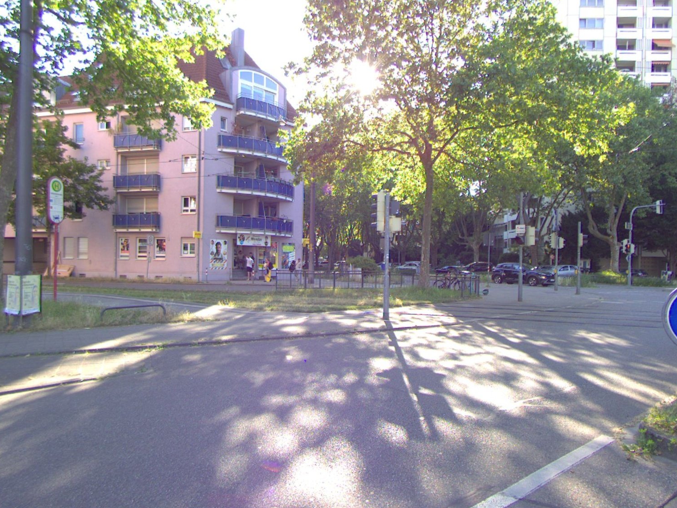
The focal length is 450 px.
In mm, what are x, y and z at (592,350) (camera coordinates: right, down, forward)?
(4543, 1668, 8171)

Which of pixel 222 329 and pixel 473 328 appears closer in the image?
pixel 222 329

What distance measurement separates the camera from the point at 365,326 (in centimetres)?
1043

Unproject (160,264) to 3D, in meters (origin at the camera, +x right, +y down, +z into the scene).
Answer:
(-12.54, 0.69, 30.89)

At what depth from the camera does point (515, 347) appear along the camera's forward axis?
27.1 ft

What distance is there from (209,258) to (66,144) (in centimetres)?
1432

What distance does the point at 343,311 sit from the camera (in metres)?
13.6

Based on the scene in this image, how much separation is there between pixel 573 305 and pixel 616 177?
78.4 feet

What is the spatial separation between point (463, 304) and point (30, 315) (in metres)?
13.0

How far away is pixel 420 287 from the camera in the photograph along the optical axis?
67.5ft

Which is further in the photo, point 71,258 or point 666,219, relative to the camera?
point 666,219

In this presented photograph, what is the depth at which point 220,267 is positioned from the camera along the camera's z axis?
31387 mm

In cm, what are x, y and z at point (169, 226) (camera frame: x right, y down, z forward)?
(-1190, -182, 3074)

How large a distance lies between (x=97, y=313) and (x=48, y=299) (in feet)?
9.87

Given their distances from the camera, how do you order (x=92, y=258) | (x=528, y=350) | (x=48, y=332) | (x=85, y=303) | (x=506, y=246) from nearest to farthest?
(x=528, y=350), (x=48, y=332), (x=85, y=303), (x=92, y=258), (x=506, y=246)

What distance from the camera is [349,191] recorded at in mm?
42635

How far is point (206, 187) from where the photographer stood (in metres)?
30.5

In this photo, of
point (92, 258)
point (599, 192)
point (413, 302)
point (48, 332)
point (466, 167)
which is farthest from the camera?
point (599, 192)

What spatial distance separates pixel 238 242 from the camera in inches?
1351

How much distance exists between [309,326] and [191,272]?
2232 centimetres

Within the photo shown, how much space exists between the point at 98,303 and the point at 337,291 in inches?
401

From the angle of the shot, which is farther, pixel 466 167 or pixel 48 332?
pixel 466 167

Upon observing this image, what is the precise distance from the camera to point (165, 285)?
22472 mm
